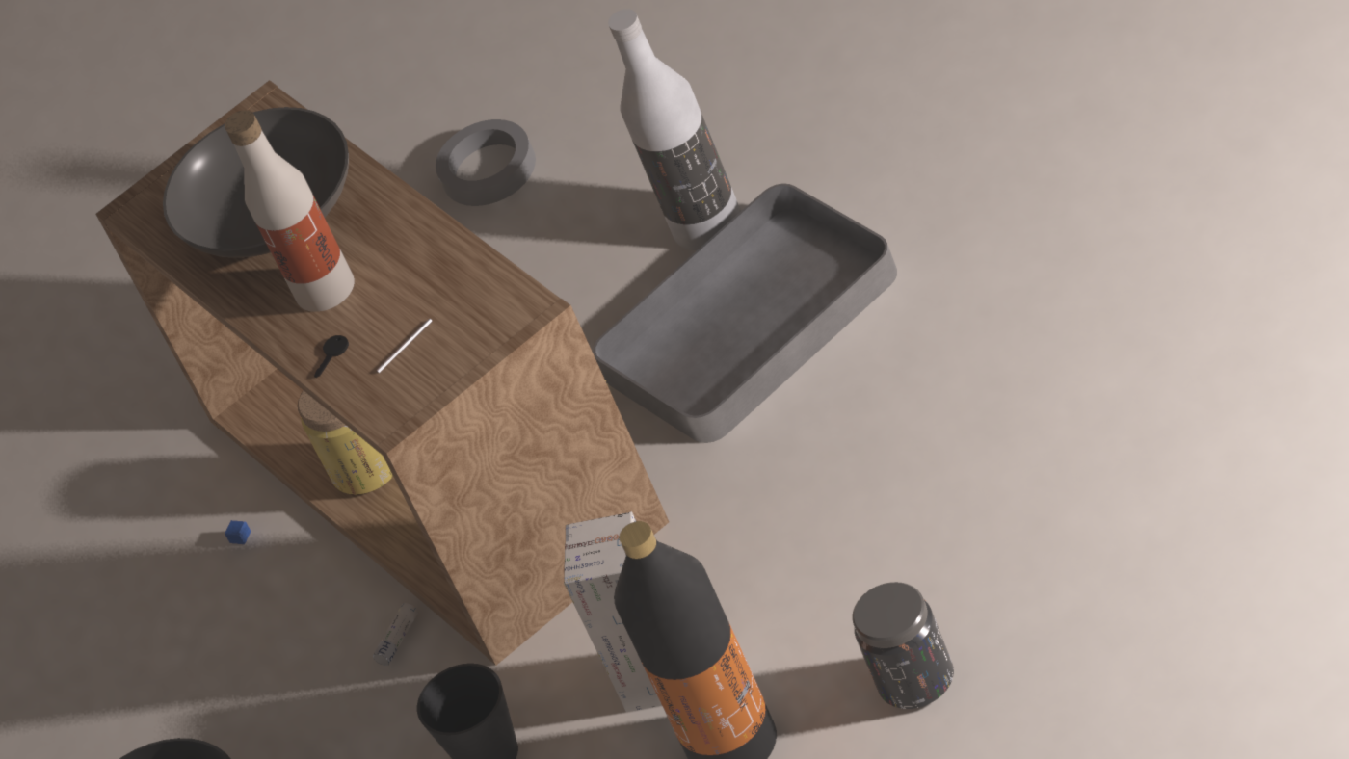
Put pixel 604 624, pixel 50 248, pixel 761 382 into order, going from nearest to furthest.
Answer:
pixel 604 624
pixel 761 382
pixel 50 248

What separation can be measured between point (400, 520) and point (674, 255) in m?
0.419

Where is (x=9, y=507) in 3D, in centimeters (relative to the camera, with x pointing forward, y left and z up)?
(474.8, 69.8, -13.4)

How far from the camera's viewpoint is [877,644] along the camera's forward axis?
13.604 feet

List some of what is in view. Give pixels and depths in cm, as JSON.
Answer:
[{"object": "cup", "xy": [468, 714], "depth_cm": 432.8}, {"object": "key", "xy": [332, 351], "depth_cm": 428.2}]

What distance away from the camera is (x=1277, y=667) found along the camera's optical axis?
412.2 centimetres

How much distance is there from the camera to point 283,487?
15.251 ft

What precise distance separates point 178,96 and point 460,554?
101.4 cm

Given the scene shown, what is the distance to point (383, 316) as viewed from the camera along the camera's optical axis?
4299 mm

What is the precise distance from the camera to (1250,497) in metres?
4.265

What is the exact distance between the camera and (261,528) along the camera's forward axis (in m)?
4.619

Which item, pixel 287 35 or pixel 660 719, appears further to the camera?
pixel 287 35

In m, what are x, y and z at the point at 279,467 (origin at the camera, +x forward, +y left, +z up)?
(4.648, 0.405, -0.090)

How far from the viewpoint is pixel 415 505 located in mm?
4230

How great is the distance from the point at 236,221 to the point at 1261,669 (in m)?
1.100

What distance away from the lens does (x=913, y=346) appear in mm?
4522

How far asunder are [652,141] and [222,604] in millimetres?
639

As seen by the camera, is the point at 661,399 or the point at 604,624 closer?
the point at 604,624
